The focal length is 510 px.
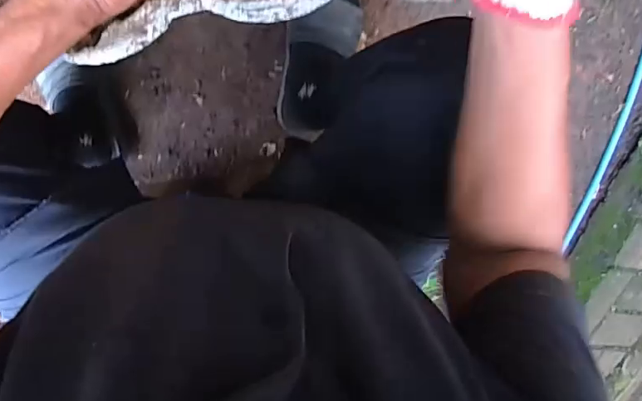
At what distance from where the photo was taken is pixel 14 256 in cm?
36.4

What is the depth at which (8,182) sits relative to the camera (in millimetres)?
369

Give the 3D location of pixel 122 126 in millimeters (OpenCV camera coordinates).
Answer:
(-298, -110, 722)

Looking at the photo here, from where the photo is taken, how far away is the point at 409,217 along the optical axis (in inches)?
15.50

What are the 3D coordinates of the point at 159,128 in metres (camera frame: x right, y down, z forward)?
(-0.251, -0.112, 0.760)

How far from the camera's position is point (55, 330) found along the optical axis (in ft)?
0.633

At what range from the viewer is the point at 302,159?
46.9 cm

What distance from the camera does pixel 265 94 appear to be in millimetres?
754

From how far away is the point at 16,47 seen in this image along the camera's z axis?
0.869 ft

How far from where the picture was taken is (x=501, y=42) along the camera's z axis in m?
0.228

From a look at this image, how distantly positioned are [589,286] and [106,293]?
1063 millimetres

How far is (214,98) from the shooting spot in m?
0.748

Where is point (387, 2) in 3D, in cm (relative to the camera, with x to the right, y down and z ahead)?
(11.0, -28.1, 71.1)
